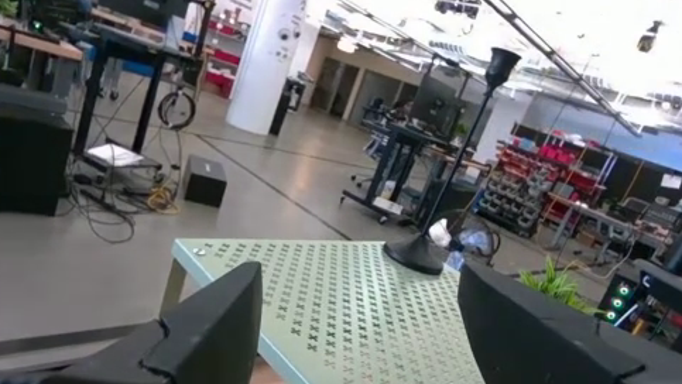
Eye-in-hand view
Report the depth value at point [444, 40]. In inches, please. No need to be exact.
Approx. 200in.

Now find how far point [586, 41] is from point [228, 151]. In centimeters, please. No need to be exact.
Approx. 362cm.

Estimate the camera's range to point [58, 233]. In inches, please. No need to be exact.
Approx. 85in.

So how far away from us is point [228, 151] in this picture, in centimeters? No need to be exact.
Approx. 432cm.

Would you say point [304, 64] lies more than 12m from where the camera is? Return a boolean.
False

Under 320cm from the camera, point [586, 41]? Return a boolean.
False

